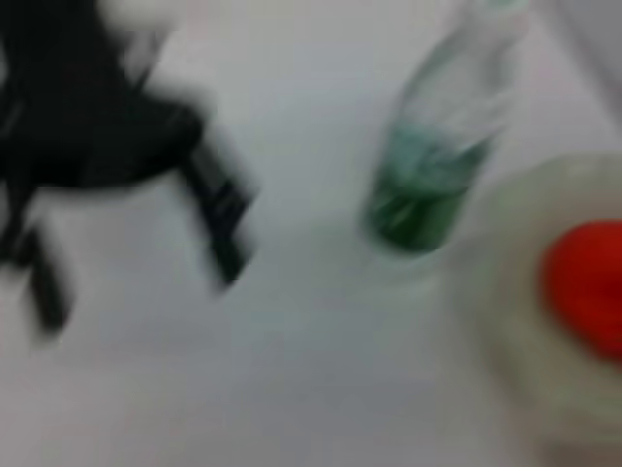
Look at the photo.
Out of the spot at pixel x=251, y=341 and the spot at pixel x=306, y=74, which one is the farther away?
the spot at pixel x=306, y=74
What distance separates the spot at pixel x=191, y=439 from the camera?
31.1 cm
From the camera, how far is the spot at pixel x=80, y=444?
30.3 cm
